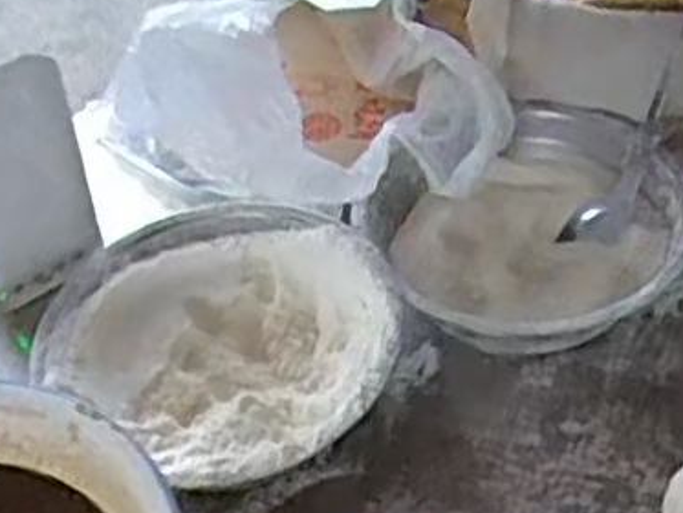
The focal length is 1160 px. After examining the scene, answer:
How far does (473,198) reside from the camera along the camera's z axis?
0.687 metres

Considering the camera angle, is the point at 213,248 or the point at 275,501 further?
the point at 213,248

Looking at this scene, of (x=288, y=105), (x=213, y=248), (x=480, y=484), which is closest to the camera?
(x=288, y=105)

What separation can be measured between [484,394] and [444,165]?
0.135 meters

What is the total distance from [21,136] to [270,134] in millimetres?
169

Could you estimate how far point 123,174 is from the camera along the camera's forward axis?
0.798m

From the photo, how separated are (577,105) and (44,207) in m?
0.324

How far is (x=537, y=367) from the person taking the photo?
2.094 feet

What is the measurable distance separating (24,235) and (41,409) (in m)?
0.155

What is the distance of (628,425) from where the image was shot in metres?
0.611

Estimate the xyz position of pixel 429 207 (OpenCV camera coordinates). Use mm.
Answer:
(52, -29, 680)

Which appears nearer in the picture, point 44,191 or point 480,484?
point 480,484

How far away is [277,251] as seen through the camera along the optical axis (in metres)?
0.658

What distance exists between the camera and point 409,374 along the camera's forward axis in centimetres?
64.5

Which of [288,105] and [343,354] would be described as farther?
[343,354]

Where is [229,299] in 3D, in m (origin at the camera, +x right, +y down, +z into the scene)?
(-0.063, 0.024, 0.653)

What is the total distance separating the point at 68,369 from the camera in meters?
0.602

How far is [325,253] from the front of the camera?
2.133 ft

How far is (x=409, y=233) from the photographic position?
67.4 centimetres

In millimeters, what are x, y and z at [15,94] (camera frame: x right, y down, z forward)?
(-175, -87, 632)

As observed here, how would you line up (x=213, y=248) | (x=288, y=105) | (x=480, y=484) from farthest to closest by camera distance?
(x=213, y=248) > (x=480, y=484) > (x=288, y=105)

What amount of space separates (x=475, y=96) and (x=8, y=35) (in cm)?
175.1

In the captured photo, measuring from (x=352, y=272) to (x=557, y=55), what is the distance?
0.183 meters
